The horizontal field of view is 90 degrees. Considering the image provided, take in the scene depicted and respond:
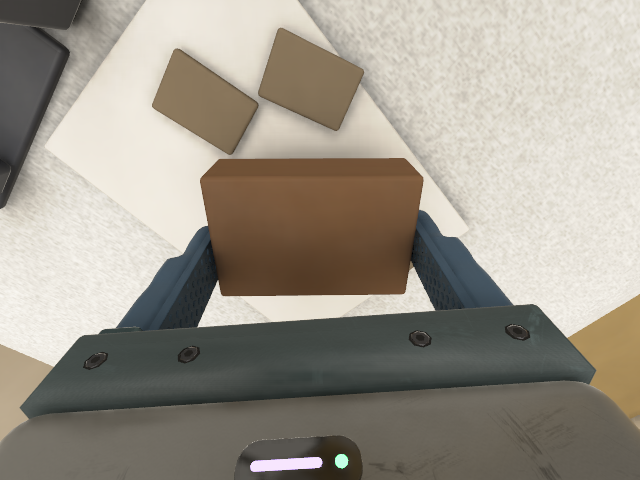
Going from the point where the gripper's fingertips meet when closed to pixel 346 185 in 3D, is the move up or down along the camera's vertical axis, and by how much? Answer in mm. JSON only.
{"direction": "up", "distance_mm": 19}

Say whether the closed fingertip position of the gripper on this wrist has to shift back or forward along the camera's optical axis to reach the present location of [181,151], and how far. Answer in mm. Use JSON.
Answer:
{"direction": "forward", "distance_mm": 27}

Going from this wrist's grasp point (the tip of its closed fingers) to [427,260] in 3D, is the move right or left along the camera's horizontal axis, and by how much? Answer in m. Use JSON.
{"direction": "right", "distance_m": 0.045}

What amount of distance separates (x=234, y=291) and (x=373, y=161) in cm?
8.9

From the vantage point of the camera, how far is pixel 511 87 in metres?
0.184

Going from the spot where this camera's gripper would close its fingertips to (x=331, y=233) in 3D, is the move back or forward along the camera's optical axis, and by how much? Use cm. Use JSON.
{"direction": "back", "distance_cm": 2.5}

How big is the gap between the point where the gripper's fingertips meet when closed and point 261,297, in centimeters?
10.1

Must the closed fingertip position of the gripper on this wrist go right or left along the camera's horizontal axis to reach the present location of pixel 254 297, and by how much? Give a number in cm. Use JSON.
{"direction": "left", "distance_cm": 4.6}

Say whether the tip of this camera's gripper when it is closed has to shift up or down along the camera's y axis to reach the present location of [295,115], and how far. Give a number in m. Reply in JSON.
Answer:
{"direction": "up", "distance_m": 0.068}

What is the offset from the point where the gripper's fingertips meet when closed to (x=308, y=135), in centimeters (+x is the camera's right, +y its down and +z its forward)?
(-0.3, -5.8, 2.4)

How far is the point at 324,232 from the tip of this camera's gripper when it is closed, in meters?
0.025

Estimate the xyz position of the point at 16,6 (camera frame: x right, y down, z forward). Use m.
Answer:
(-0.119, -0.092, 0.127)

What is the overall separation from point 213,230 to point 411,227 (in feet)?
0.279

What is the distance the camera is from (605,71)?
0.594 ft

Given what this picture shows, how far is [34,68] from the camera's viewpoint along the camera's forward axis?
17.0 cm

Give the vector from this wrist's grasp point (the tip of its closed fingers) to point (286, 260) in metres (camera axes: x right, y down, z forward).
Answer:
(-0.012, 0.012, -0.018)

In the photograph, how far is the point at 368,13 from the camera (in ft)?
0.545

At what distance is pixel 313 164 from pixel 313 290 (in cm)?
5.9

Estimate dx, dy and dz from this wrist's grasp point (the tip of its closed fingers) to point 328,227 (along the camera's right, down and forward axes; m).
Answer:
(0.007, -0.003, -0.026)

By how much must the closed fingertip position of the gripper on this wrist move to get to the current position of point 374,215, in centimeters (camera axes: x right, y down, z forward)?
(2.6, -0.8, -2.8)
